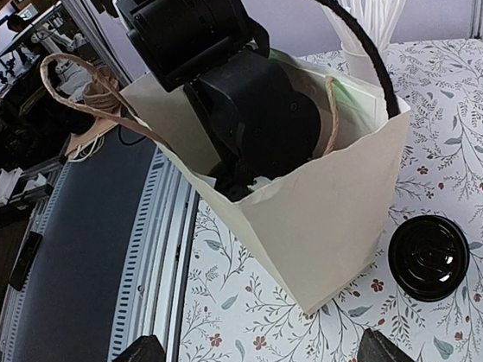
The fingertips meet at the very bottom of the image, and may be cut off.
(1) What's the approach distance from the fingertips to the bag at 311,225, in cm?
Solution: 10.5 centimeters
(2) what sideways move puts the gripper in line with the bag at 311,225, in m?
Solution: Right by 0.037 meters
